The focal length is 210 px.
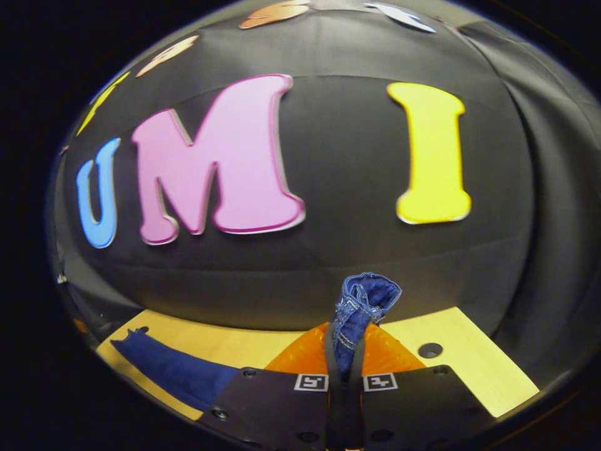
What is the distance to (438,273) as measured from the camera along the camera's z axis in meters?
0.282

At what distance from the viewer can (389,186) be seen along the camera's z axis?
235 millimetres

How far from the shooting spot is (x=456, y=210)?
23.6cm

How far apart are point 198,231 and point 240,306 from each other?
0.630 ft

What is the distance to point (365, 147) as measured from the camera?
8.68 inches

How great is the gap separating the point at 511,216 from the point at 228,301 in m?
0.592

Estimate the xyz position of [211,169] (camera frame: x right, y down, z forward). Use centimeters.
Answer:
(-12.7, -8.6, 24.9)

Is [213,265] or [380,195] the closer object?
[380,195]

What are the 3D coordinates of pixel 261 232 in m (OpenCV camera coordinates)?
(-0.055, 0.010, 0.282)

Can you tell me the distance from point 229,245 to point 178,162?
16.7 cm

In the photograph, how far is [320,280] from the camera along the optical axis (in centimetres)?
31.1

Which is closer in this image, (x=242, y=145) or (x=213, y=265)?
(x=242, y=145)

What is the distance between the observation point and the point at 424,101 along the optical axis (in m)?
0.183

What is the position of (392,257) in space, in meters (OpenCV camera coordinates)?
(0.137, 0.055, 0.276)

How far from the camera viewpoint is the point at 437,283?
0.293m

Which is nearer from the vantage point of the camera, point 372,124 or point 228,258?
point 372,124

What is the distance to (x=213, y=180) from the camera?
0.256 meters

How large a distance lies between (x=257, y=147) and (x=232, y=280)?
0.251 metres

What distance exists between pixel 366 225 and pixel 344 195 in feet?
0.181

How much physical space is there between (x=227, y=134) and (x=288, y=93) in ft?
0.324

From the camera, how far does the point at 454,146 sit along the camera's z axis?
0.200 meters
